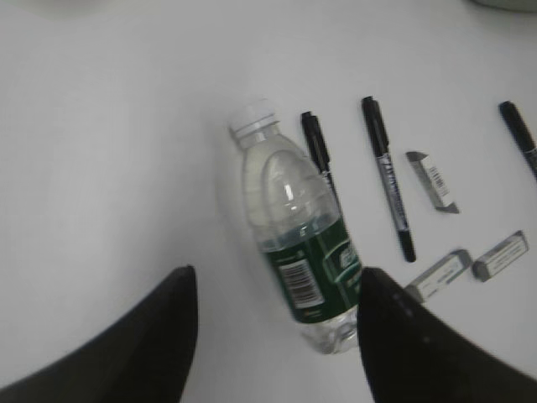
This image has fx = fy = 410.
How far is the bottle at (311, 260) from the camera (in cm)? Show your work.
True size ≈ 17.4 cm
Edge pixels: (250, 105), (347, 349)
Apparent size = √((347 - 250)² + (349 - 105)²) = 263 px
Depth = focal length · true size / apparent size = 410 · 17.4 / 263 = 27.1 cm
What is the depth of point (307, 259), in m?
0.262
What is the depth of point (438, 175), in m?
0.338
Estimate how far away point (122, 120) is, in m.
0.281
